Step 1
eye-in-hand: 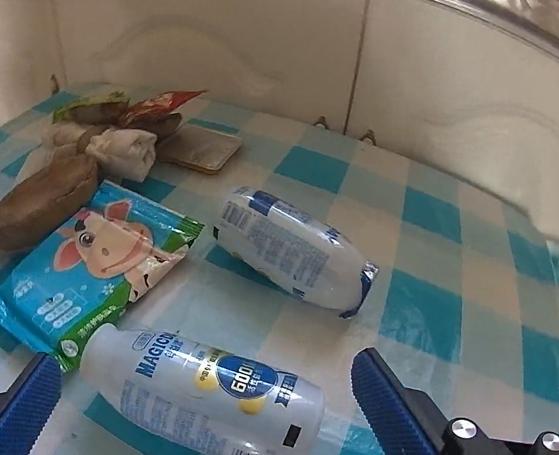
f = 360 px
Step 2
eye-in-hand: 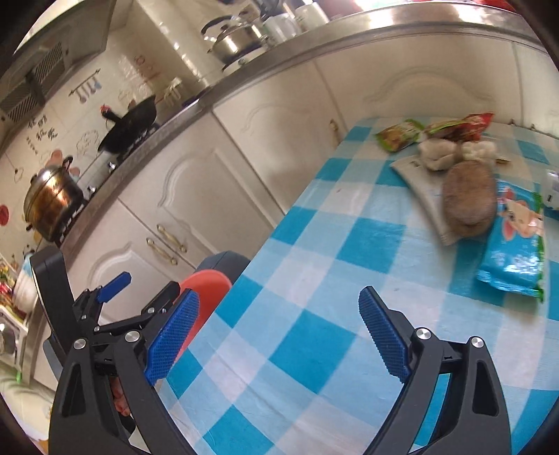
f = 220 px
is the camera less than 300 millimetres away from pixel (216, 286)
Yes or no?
no
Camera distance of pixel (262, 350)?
approx. 171 millimetres
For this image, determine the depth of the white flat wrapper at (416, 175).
approx. 201 millimetres
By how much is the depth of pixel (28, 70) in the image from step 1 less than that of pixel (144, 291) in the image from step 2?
116 millimetres
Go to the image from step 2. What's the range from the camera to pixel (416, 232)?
approx. 175 millimetres
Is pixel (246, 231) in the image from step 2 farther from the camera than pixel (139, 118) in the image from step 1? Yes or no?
yes
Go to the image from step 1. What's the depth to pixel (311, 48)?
approx. 331 millimetres
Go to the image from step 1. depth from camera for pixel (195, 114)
approx. 363 millimetres
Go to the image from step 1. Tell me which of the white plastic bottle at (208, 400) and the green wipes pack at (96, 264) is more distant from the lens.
the green wipes pack
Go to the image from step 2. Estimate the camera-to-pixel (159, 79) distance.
approx. 825 millimetres
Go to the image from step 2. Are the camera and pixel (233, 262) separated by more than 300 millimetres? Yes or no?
yes
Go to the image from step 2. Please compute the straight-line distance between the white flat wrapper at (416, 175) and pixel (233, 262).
approx. 438 millimetres
